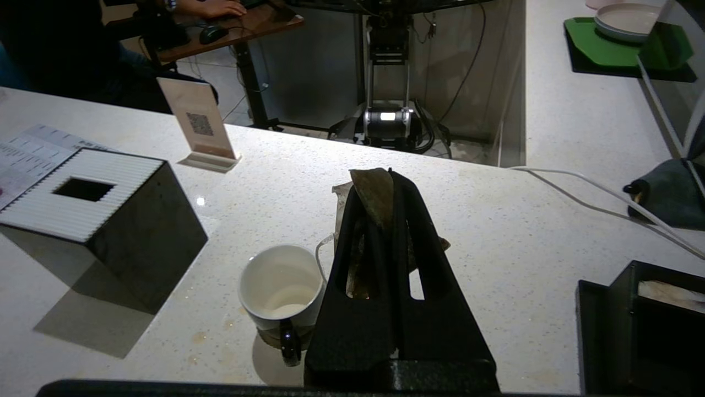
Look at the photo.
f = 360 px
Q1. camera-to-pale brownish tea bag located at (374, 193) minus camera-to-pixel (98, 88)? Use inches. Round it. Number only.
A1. -48

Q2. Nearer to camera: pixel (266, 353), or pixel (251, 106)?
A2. pixel (266, 353)

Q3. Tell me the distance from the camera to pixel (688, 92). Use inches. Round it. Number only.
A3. 23

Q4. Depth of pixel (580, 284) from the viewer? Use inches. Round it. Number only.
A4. 17

